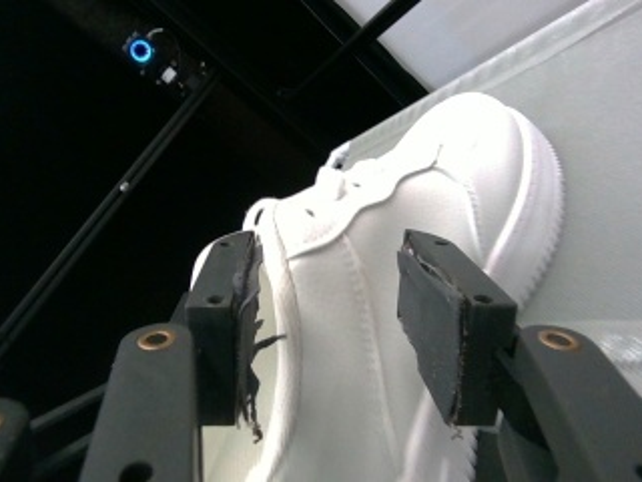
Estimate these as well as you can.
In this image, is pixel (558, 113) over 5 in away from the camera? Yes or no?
yes
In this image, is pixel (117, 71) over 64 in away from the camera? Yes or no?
no
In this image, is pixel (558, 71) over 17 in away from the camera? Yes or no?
no
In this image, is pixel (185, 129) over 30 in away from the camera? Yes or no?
yes
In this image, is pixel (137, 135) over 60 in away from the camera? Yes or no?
no
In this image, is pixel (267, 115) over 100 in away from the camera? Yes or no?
no
